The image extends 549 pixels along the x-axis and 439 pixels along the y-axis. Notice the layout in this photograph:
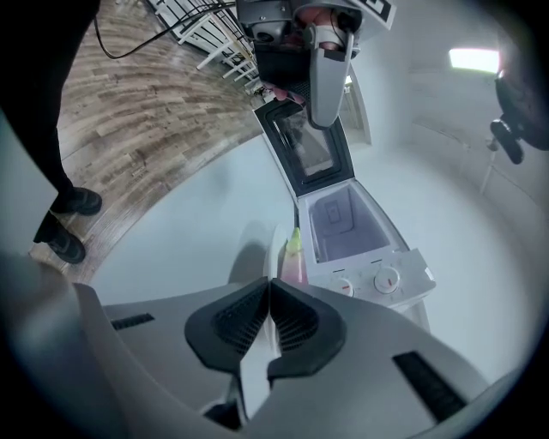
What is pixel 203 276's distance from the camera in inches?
3.85

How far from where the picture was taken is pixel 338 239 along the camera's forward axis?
0.588 metres

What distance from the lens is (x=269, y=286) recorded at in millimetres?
105

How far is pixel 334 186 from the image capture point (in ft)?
1.497

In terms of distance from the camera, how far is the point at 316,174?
1.504 feet

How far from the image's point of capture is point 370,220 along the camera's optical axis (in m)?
0.319

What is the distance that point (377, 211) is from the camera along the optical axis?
0.942ft

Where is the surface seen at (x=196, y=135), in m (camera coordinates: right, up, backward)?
(-0.765, 0.818, -1.075)

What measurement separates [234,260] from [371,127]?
9.679 feet

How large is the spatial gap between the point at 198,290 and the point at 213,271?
0.022 meters

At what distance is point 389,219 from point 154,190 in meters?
1.129

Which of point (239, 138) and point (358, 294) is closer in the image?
point (358, 294)

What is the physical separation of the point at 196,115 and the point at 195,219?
5.641ft

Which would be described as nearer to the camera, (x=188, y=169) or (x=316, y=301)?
(x=316, y=301)

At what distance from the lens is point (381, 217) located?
27.0 cm

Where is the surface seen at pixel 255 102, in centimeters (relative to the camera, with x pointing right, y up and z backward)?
(-46.2, 315.8, -291.0)

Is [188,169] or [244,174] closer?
[244,174]

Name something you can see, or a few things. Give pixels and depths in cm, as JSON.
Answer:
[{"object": "pink bottle", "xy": [295, 255], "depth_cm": 15.7}]
